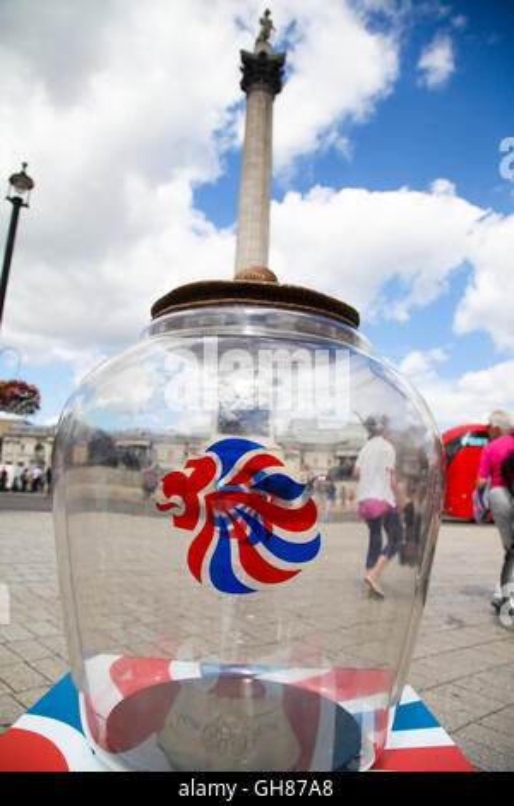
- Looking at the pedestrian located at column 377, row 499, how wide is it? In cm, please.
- about 36.5 centimeters
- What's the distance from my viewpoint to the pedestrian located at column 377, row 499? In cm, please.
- about 477.4 centimeters
